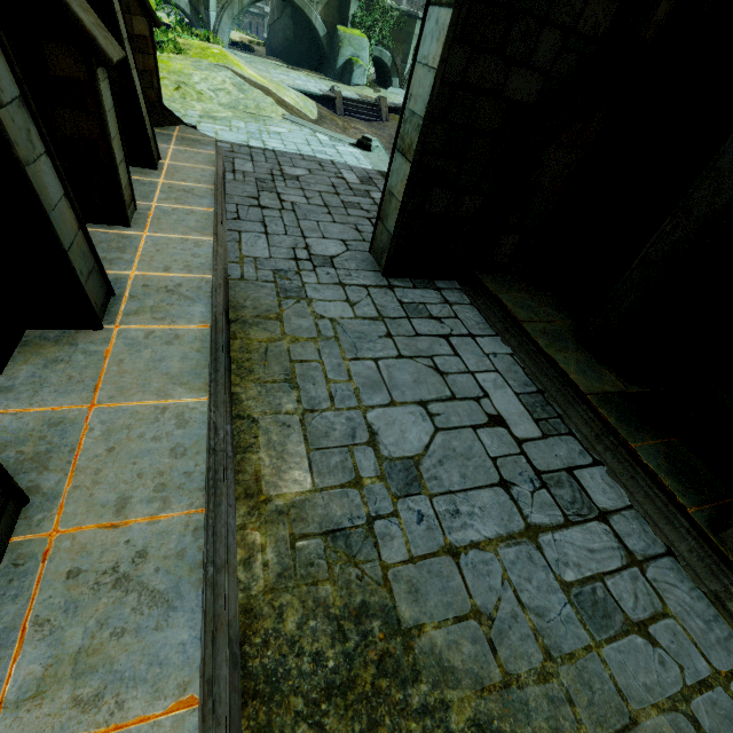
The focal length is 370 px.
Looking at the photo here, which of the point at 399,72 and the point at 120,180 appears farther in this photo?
the point at 399,72

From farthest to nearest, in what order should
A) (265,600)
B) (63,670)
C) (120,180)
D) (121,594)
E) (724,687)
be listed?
(120,180)
(724,687)
(265,600)
(121,594)
(63,670)

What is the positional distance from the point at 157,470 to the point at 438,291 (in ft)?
17.4

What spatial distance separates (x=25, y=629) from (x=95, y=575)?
369mm

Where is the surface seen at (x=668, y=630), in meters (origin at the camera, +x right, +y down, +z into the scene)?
(2.60, 2.27, 3.16)

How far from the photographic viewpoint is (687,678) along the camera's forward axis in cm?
292

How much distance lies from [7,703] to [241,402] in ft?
8.23

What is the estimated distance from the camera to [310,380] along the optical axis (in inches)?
173

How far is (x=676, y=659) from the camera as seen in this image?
3000mm

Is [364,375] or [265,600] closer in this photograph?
[265,600]

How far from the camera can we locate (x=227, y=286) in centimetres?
540

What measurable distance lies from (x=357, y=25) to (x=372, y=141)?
2176 cm

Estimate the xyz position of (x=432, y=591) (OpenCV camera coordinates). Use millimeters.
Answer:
(535, 1829, 2979)

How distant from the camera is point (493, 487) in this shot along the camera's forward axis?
3857mm

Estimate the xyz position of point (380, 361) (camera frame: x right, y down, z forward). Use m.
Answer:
(0.19, -0.07, 4.94)

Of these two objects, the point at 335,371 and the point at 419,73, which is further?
the point at 419,73

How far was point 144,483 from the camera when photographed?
2826 millimetres

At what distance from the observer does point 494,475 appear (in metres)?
3.96

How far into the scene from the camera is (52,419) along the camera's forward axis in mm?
3043

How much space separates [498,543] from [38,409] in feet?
13.8

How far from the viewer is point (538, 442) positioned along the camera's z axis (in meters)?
4.46

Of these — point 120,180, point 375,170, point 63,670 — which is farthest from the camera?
point 375,170

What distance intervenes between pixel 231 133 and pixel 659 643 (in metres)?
14.2
